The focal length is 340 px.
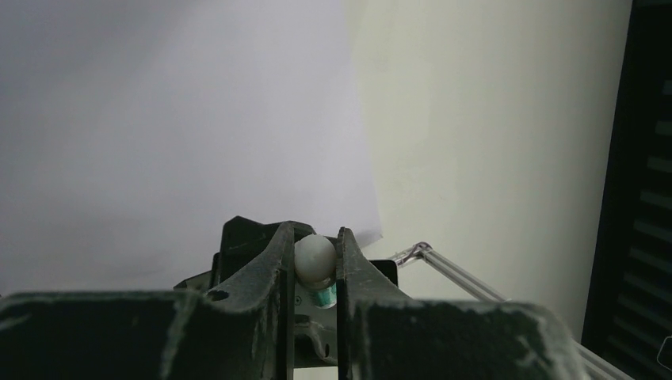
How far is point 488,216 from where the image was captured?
4.174ft

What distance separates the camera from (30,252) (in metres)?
0.667

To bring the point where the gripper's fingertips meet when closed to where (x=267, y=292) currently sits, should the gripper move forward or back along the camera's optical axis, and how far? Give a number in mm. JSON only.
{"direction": "back", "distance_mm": 72}

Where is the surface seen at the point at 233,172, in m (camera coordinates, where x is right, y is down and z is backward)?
(-0.236, -0.046, -0.793)

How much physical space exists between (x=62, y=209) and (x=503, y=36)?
1.252m

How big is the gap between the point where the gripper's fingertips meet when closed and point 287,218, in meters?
0.754

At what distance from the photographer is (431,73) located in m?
0.997

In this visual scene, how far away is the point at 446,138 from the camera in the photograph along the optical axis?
3.585ft

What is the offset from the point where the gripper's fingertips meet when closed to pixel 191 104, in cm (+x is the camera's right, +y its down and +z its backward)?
(-29.6, -20.3, -56.7)

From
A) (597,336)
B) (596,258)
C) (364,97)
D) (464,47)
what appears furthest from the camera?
(597,336)

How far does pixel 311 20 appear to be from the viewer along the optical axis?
78.3 cm

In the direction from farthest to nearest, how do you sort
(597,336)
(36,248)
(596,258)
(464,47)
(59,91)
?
1. (597,336)
2. (596,258)
3. (464,47)
4. (36,248)
5. (59,91)

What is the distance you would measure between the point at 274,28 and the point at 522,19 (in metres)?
0.820

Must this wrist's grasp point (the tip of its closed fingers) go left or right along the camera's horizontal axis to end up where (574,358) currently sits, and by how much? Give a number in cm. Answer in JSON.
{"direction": "right", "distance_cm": 2.8}

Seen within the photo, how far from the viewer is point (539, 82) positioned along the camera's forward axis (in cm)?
117.9

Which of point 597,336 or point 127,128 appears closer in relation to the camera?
point 127,128

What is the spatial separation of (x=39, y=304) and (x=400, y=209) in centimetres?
109.1

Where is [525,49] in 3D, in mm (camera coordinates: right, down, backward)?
(623, -469, -1112)

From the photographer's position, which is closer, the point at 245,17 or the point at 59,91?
the point at 59,91

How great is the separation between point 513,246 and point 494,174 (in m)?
0.357

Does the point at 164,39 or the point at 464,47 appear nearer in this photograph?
the point at 164,39

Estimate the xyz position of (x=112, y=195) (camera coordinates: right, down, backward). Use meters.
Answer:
(-0.458, 0.008, -0.696)

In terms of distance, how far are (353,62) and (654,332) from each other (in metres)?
2.124

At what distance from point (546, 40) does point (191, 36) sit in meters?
1.117

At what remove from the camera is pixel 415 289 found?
1.249 meters

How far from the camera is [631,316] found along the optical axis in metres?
1.789

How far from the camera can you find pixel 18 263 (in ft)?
2.181
